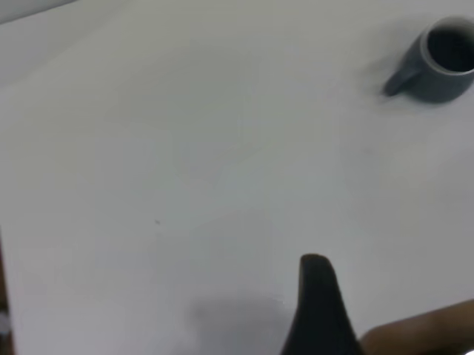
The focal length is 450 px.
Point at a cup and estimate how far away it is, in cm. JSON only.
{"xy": [435, 73], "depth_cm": 55.3}
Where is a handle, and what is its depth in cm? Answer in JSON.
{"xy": [402, 78], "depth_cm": 59.5}
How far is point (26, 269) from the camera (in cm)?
61.1
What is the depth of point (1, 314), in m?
0.600
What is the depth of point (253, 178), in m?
0.616
